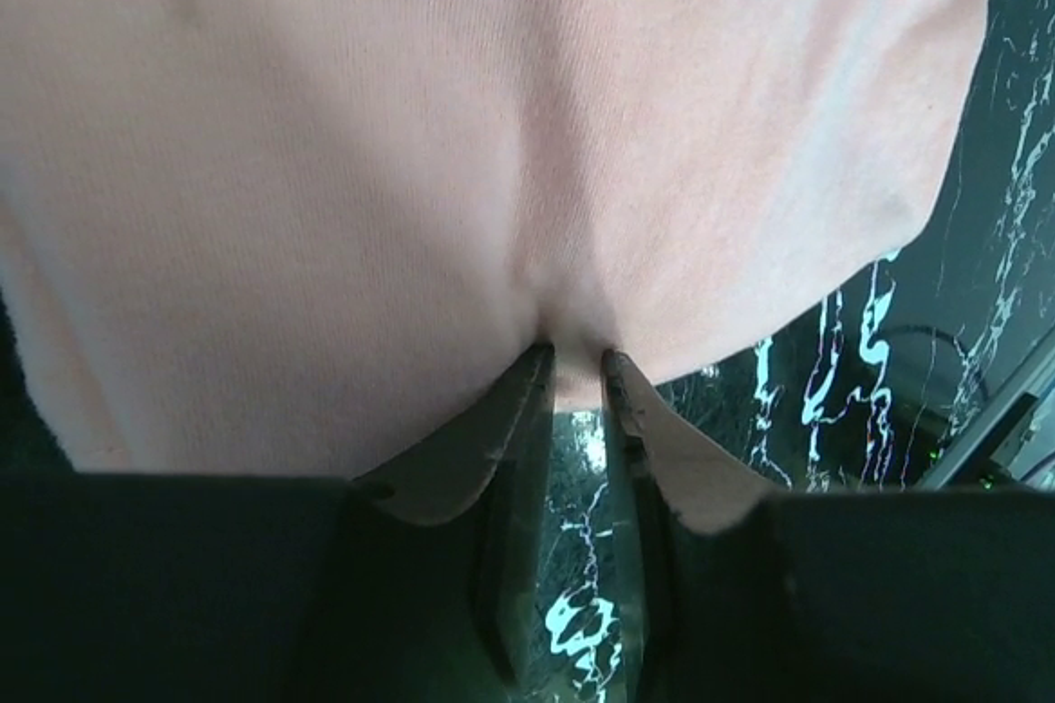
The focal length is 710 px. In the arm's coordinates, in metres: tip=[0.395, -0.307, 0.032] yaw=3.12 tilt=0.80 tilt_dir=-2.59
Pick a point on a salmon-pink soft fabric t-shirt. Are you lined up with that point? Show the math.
Salmon-pink soft fabric t-shirt: at (371, 114)
Where the gripper would land if it went straight down: (558, 358)
Gap right in the image ≈ -0.032 m
Gap up in the image ≈ 0.056 m
Image right, in the arm's axes = (cos(yaw), sin(yaw)) = (cos(3.12), sin(3.12)) = (-1.000, 0.022)
Image up, in the arm's axes = (-sin(yaw), cos(yaw)) = (-0.022, -1.000)
Move = gap right · image right + gap up · image up = -0.032 · (-1.000, 0.022) + 0.056 · (-0.022, -1.000) = (0.031, -0.057) m
Goal = tip + move = (0.395, -0.307) + (0.031, -0.057) = (0.426, -0.364) m
Length of the move = √(0.031² + (-0.057)²) = 0.065 m
Lined up (within 0.02 m)? 0.065 ≥ 0.02, so no
